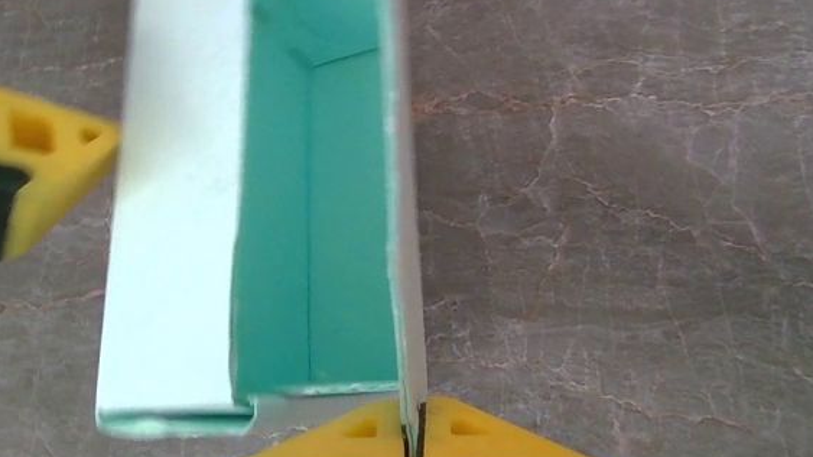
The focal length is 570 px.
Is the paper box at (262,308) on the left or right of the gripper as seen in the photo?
left
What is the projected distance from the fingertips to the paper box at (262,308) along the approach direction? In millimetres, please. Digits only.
45
